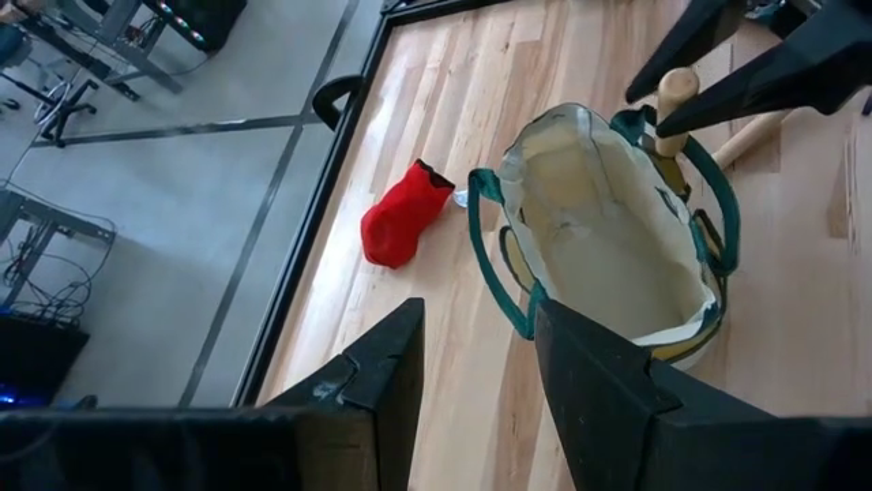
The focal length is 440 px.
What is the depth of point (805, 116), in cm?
40.8
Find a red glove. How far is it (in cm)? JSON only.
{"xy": [395, 222], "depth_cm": 51.4}
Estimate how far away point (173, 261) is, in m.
2.255
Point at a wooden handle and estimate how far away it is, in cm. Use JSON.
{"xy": [679, 82], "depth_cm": 20.0}
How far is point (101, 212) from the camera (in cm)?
281.1
